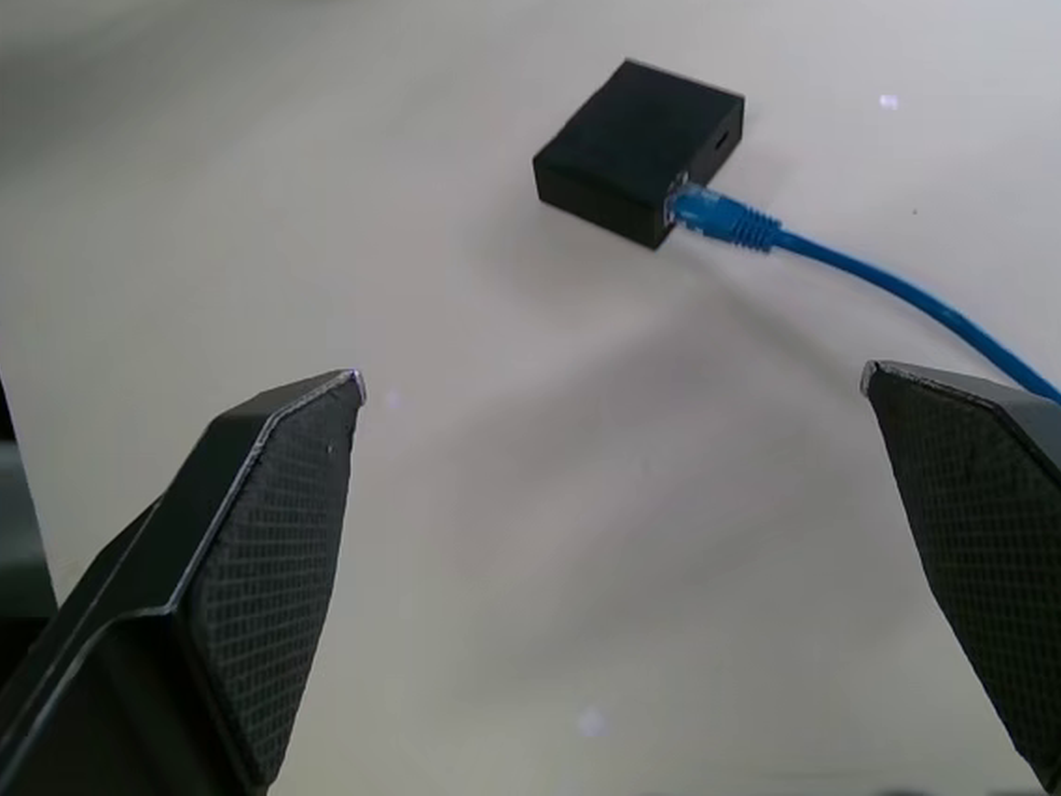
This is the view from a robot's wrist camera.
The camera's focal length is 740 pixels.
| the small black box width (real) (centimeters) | 5 |
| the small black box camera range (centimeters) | 22 |
